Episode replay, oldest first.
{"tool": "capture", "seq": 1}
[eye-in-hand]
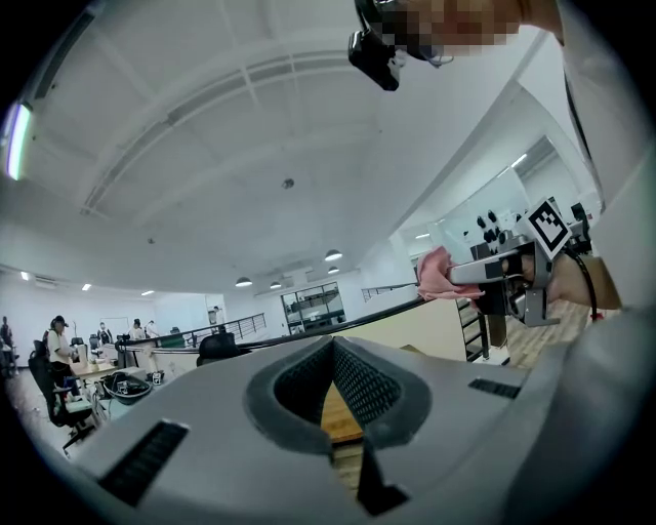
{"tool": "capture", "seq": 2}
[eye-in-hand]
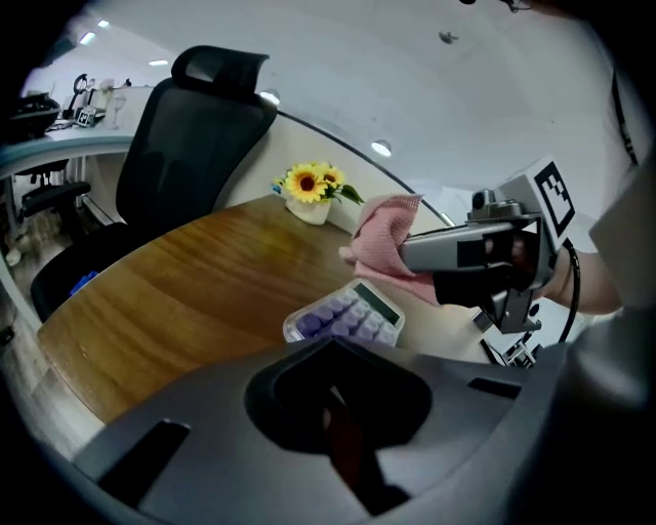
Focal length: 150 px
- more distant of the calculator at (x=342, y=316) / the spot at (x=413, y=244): The calculator at (x=342, y=316)
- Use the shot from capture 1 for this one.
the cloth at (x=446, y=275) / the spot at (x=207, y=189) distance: 363 centimeters
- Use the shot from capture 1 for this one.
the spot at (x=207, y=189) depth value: 238 centimeters
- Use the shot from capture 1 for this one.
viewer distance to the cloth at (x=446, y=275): 17 centimeters
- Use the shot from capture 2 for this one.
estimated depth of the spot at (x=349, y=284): 22 centimeters
